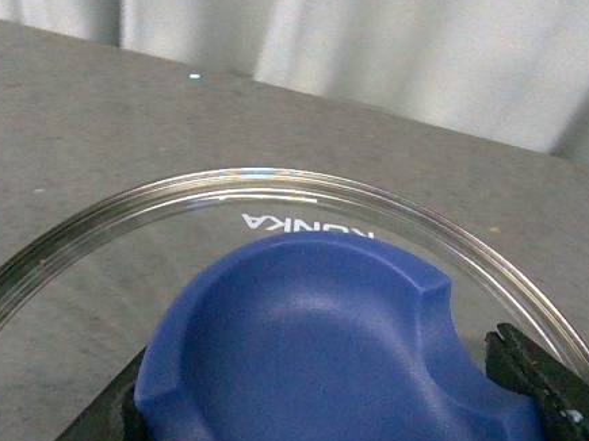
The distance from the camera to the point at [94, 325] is 14.1 centimeters.
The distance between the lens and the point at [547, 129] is 48.7 centimeters.
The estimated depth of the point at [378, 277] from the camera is 9.4 centimeters.
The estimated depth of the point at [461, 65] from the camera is 45.9 centimeters.
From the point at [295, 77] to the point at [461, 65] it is 14.5 centimeters.
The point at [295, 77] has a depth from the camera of 50.1 centimeters.
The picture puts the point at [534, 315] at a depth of 14.9 centimeters.
